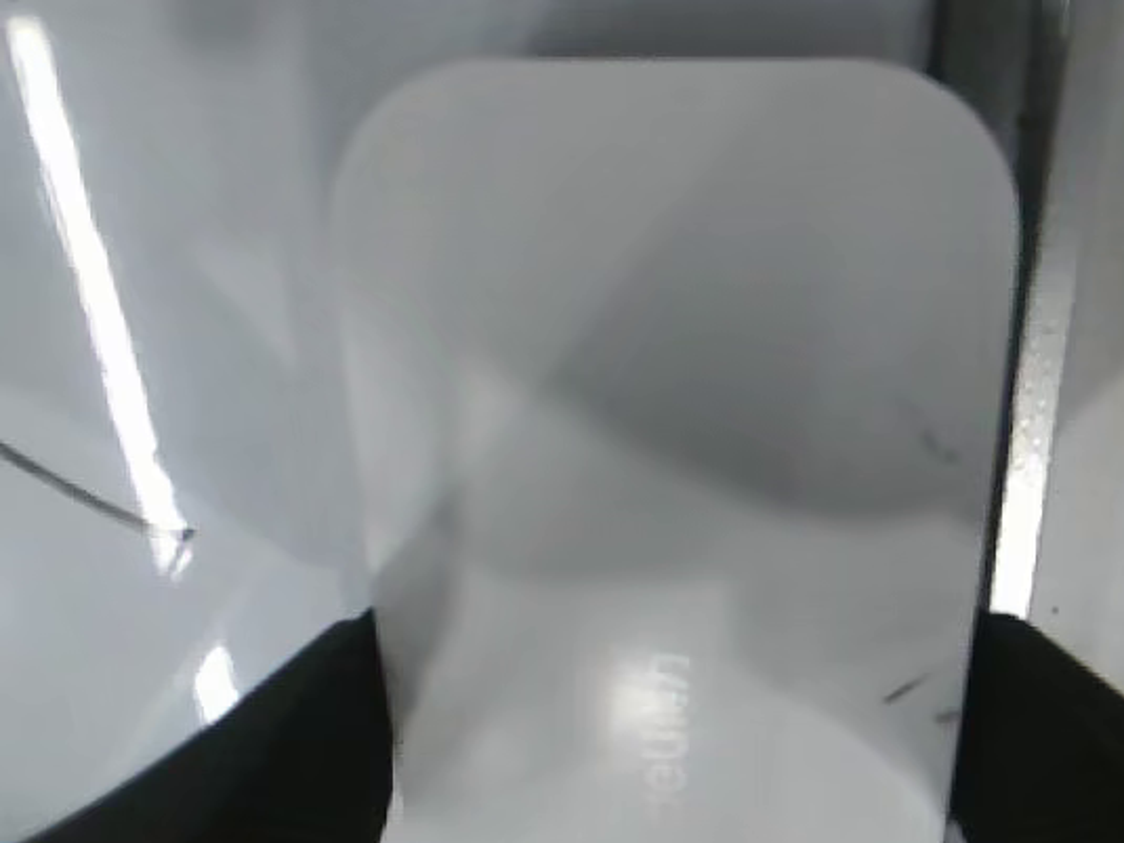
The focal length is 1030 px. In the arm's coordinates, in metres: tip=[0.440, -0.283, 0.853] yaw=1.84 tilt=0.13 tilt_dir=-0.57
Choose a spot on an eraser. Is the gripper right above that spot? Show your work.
Eraser: at (673, 547)
Where the gripper would land: (667, 682)
Gap right in the picture ≈ 0.001 m
Gap up in the picture ≈ 0.026 m
Picture right, in the arm's axes = (cos(yaw), sin(yaw)) = (cos(1.84), sin(1.84)) = (-0.266, 0.964)
Picture up, in the arm's axes = (-sin(yaw), cos(yaw)) = (-0.964, -0.266)
Move = gap right · picture right + gap up · picture up = 0.001 · (-0.266, 0.964) + 0.026 · (-0.964, -0.266) = (-0.025, -0.006) m
New position = tip + move = (0.440, -0.283) + (-0.025, -0.006) = (0.415, -0.289) m
Length of the move = √((-0.025)² + (-0.006)²) = 0.026 m
Lined up (within 0.02 m)? 0.026 ≥ 0.02, so no
